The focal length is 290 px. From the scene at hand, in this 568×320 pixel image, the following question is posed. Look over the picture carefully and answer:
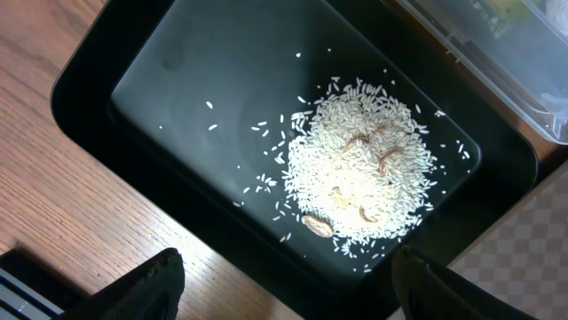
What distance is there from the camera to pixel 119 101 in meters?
0.22

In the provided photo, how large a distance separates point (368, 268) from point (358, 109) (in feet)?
0.43

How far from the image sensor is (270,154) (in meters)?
0.22

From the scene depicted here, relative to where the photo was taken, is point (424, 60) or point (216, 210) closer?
point (424, 60)

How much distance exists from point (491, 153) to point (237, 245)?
0.20 meters

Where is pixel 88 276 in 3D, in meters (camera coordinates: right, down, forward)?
(-0.176, 0.102, 0.253)

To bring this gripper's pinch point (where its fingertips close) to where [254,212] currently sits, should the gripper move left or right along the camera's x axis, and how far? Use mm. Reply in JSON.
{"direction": "left", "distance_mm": 25}

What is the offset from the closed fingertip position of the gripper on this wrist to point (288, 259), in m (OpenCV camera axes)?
(0.003, 0.048, 0.144)

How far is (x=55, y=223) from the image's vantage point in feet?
0.80

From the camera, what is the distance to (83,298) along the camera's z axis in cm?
25.7

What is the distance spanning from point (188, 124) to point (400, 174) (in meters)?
0.16

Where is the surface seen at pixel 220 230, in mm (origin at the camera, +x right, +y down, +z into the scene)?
(-49, 52, 214)

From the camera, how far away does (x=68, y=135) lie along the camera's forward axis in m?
0.18

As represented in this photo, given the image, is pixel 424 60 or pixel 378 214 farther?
pixel 378 214

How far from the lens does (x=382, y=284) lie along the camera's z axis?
9.02 inches

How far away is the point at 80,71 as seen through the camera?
182 millimetres

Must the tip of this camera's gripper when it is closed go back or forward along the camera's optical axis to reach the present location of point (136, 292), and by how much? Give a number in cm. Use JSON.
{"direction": "back", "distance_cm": 2.8}

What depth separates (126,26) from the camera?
0.610 feet

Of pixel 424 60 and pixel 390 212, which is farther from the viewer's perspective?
pixel 390 212

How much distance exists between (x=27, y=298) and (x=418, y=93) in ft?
1.15

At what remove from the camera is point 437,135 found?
0.700 ft

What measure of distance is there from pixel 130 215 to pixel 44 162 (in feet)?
0.26

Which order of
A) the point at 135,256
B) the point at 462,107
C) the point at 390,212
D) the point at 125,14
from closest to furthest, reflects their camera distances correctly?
1. the point at 125,14
2. the point at 462,107
3. the point at 390,212
4. the point at 135,256

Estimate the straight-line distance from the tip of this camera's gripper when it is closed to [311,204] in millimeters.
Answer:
133

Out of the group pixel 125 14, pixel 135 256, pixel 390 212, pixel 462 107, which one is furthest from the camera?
pixel 135 256

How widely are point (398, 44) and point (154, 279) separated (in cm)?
19.8

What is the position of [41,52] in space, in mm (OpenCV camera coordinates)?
(-184, -81, 214)
